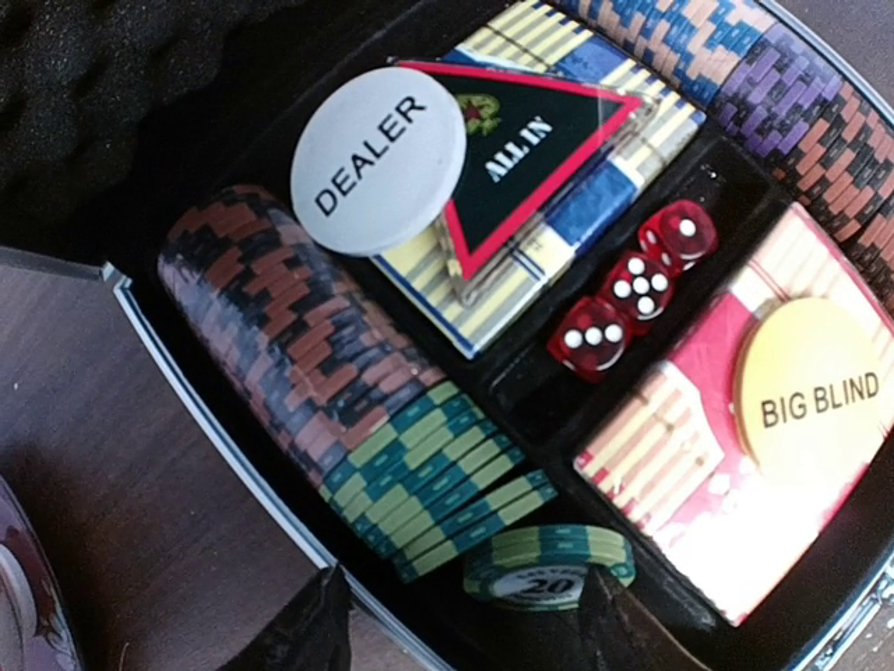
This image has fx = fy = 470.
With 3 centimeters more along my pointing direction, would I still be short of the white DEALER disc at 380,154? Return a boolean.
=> true
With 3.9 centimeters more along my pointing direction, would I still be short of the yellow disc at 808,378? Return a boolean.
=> false
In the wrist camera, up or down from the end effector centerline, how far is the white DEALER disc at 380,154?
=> up: 8.6 centimeters
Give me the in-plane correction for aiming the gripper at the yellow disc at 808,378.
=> right: 8.2 centimeters / up: 4.3 centimeters
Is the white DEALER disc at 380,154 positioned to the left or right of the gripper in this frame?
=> left
